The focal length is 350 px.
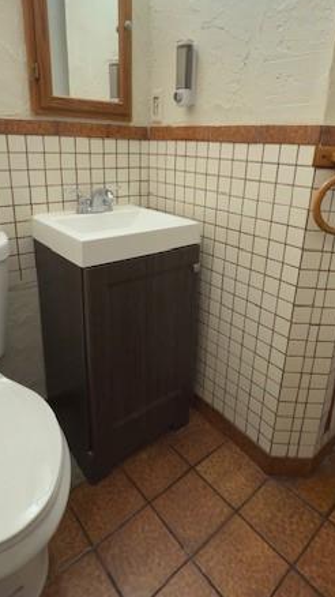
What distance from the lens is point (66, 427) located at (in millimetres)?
1378

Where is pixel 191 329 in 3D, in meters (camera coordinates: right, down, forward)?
(0.09, 0.10, 1.33)

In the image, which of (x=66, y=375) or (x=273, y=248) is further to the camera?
(x=66, y=375)

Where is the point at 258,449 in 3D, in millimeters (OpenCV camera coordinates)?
(336, 539, 1369)

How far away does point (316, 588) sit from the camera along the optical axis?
1051 millimetres

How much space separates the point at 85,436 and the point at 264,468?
2.17 ft

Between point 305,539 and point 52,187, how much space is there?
1.42 metres

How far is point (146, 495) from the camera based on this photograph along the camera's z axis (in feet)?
4.20

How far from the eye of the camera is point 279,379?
1186 mm

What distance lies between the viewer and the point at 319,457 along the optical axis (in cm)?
137

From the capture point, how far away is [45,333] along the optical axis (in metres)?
1.36

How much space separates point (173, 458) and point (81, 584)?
47 cm

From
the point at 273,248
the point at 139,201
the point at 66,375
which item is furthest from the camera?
the point at 139,201

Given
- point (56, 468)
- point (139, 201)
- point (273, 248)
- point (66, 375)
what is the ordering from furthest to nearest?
point (139, 201) > point (66, 375) > point (273, 248) > point (56, 468)

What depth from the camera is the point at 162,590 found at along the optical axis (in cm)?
104

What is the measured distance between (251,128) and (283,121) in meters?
0.11

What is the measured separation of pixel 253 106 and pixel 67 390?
3.71ft

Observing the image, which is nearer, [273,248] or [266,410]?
[273,248]

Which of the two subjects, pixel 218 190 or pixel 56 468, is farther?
pixel 218 190

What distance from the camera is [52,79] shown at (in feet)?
3.59

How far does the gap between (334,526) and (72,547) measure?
802mm

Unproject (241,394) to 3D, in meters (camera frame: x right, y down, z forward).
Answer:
(0.28, 0.35, 1.36)

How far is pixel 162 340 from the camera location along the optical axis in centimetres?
125
